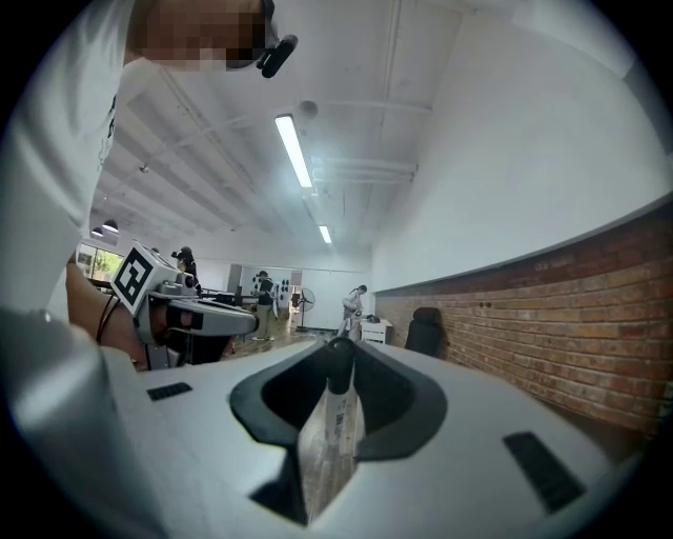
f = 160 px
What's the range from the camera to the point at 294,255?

Somewhere near 209.6 inches.

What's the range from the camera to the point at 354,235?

Somewhere near 190.2 inches.

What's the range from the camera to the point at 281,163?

Somewhere near 97.0 inches.

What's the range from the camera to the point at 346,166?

Somewhere near 71.0 inches.

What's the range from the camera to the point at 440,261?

Somewhere near 49.0 inches.

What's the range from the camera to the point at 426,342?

Somewhere near 52.4 inches.

